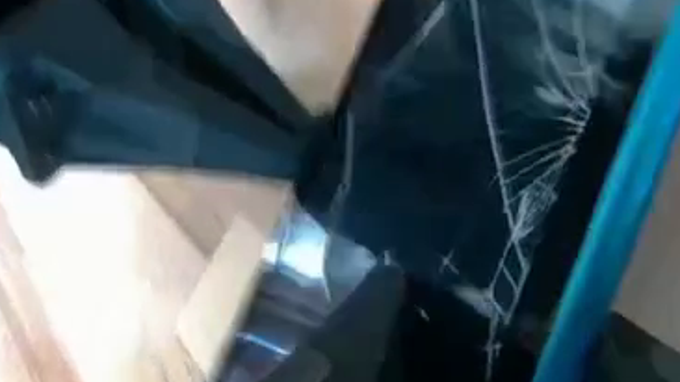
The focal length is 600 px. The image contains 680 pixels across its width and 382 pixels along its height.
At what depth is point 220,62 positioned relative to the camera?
0.180m

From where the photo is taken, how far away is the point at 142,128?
17.0cm

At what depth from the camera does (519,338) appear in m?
0.088

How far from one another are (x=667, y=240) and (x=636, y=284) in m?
0.010

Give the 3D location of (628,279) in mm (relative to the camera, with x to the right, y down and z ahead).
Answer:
(56, 17, 111)

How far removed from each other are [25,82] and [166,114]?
3.3 centimetres

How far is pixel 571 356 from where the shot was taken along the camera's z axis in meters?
0.075

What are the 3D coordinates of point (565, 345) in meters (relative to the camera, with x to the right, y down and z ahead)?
(0.029, 0.020, 0.076)

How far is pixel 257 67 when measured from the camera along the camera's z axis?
0.185 metres

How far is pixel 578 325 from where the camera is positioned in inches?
2.94

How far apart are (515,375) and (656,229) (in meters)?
0.047

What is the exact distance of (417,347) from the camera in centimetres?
9.6

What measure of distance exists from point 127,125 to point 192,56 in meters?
0.027

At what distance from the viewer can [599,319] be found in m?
0.074

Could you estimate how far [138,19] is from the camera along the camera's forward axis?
0.576 ft

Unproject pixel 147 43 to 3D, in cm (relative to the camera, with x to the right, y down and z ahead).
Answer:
(-5.3, -4.1, 17.5)
